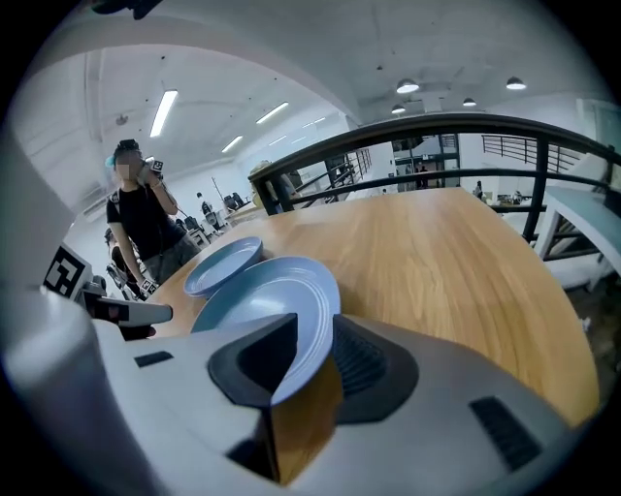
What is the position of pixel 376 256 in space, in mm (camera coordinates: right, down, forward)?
(107, 21, 245)

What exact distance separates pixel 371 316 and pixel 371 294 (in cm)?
3.4

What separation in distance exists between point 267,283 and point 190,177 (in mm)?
6596

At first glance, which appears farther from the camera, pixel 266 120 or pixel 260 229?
pixel 266 120

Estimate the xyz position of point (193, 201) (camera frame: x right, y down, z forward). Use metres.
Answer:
(-4.588, -1.589, 4.418)

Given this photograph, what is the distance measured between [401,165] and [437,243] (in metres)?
6.851

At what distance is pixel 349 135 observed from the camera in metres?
0.491

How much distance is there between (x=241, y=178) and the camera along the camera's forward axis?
19.724ft

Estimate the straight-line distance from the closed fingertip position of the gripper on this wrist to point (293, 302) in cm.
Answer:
11.1

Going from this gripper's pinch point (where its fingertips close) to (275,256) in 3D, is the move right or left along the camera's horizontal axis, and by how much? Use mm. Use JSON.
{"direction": "left", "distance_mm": 99}

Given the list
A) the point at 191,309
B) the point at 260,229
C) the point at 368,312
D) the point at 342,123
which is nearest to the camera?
the point at 368,312

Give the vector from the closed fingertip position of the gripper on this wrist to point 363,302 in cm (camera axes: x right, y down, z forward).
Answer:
(6.9, 2.4, 7.3)

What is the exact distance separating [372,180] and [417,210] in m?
0.334

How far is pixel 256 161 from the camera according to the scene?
5.242m

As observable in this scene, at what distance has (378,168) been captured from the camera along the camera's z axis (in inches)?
214.28

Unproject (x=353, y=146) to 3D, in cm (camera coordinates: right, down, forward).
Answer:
(15.3, -39.7, 51.8)

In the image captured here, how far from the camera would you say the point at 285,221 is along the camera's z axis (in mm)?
593

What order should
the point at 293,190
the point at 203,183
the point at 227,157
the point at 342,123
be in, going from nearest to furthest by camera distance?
1. the point at 293,190
2. the point at 342,123
3. the point at 203,183
4. the point at 227,157

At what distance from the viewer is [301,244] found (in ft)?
1.233

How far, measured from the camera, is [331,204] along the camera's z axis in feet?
1.915

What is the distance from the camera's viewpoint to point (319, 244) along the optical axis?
1.131ft

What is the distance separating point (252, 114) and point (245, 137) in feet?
3.549

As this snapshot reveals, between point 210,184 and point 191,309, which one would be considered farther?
point 210,184

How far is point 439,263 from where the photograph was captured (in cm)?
18.1

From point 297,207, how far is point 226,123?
5711 mm

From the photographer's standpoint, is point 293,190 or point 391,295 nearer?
point 391,295

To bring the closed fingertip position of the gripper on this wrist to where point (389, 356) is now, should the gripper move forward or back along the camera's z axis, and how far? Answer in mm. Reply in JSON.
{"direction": "back", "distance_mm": 56}
